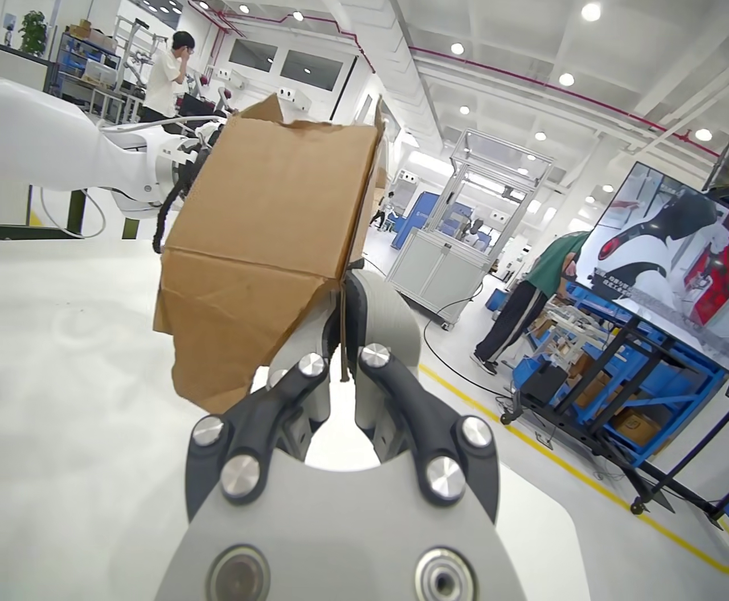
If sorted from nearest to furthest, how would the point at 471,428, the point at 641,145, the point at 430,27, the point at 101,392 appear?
the point at 471,428
the point at 101,392
the point at 641,145
the point at 430,27

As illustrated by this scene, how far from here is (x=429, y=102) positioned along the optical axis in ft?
18.71

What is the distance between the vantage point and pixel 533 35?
3245 mm

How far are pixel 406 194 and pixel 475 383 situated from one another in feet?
16.94

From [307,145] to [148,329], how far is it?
1.417 ft

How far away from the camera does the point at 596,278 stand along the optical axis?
5.578 ft

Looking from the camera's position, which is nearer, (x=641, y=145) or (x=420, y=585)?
(x=420, y=585)

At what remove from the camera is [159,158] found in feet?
0.83

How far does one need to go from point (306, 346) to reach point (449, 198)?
11.811 feet

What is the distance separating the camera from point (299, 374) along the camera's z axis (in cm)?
8.1

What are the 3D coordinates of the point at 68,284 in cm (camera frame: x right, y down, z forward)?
(-44.5, -1.7, 41.7)

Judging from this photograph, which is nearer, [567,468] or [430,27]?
[567,468]

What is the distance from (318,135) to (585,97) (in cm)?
561.2

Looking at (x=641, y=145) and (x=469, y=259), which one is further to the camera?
(x=641, y=145)

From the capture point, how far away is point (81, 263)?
1.554 feet

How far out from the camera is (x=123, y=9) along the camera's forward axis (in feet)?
13.55

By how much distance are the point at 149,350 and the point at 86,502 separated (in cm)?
20.2

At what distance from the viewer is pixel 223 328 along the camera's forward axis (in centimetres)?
10.7

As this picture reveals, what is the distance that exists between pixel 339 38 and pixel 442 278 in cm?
542.7

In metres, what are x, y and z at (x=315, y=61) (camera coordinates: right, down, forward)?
(-0.807, -5.196, 5.886)

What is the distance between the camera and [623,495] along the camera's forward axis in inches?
66.90

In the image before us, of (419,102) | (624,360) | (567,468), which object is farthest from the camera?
(419,102)

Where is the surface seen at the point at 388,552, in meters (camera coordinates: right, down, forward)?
(0.007, 0.047, 0.048)
